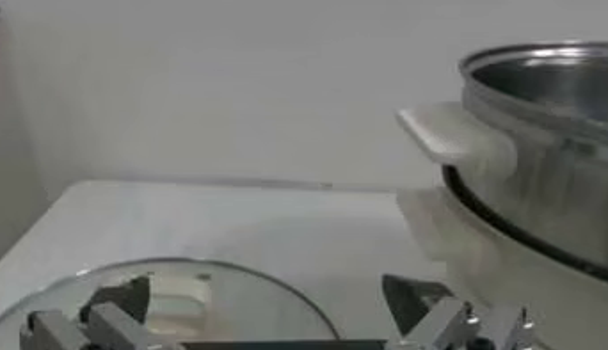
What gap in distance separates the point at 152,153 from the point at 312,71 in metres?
0.227

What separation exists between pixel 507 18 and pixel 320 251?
331 mm

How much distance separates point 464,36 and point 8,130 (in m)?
0.572

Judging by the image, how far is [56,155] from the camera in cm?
72.9

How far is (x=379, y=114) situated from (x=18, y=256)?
16.97 inches

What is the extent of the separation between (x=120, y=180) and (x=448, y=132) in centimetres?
51.6

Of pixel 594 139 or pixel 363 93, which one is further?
pixel 363 93

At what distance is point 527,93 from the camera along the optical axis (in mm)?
459

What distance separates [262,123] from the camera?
28.10 inches

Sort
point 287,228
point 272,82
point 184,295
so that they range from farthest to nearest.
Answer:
1. point 272,82
2. point 287,228
3. point 184,295

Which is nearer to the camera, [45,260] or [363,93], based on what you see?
[45,260]

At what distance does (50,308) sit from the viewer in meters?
0.483

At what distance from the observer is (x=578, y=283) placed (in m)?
0.296

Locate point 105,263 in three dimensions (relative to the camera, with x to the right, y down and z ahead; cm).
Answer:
(-19.3, 8.6, 55.3)

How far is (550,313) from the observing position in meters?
0.316

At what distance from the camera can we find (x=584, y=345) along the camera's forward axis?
1.008ft

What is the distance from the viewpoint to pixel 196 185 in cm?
73.0

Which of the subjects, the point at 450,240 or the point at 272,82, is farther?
the point at 272,82

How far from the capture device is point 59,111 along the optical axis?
70.7 centimetres

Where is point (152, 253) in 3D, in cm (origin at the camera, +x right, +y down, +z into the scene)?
(-15.3, 7.8, 57.5)

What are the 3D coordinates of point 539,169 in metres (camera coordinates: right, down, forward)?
(0.114, -0.003, 0.299)

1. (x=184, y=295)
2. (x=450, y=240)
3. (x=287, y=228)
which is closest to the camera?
(x=450, y=240)

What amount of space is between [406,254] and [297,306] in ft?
0.491
